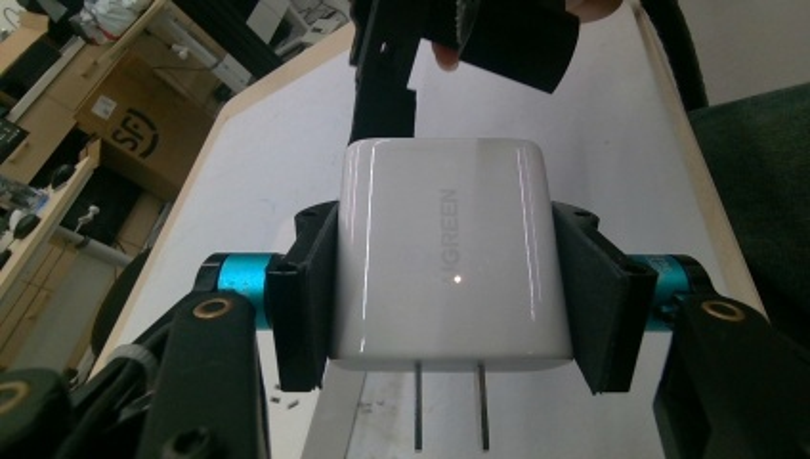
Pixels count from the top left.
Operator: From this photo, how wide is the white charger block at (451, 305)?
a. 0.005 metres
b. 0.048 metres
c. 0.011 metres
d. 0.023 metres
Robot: b
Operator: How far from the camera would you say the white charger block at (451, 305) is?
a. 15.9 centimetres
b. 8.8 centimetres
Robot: b
